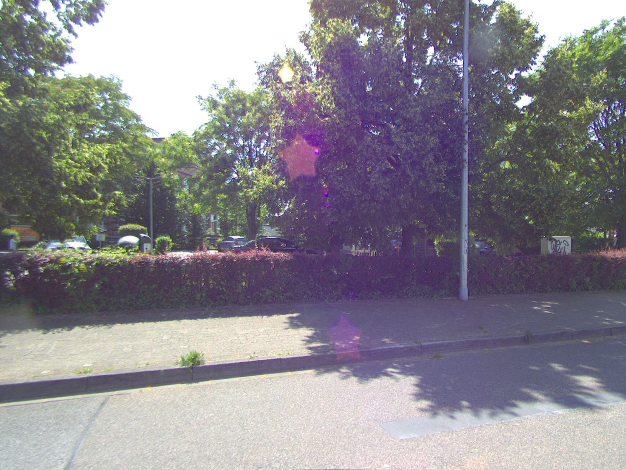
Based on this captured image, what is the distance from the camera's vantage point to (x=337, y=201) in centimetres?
870

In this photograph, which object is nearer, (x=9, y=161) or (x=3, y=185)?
(x=3, y=185)

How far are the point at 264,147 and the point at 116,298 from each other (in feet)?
16.8

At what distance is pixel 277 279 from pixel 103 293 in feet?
10.1

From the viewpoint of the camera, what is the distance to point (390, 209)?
9582 millimetres

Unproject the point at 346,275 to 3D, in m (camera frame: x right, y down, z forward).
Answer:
(0.75, 0.84, 8.37)

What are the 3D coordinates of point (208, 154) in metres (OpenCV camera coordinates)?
(-6.15, -4.56, 23.24)

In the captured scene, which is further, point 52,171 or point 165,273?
point 52,171

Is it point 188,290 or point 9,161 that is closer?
point 188,290

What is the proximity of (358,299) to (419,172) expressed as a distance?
10.4ft

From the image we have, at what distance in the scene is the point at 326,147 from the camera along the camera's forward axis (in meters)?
8.34

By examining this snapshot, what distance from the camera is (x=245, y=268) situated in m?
7.69

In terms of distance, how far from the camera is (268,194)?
1080 centimetres

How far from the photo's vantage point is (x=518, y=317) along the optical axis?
714 centimetres

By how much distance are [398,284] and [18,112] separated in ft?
27.1

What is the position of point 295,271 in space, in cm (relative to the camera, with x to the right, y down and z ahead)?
(-35, 73, 802)

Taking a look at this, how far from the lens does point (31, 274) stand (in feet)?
21.4

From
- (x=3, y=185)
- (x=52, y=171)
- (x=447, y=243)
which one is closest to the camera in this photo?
(x=3, y=185)

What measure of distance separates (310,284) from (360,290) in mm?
1195

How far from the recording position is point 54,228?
28.6 ft

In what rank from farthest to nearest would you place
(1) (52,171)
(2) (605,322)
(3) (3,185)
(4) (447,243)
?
(4) (447,243) > (1) (52,171) > (3) (3,185) > (2) (605,322)

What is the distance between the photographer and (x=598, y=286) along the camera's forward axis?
11.2m

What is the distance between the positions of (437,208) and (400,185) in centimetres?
193
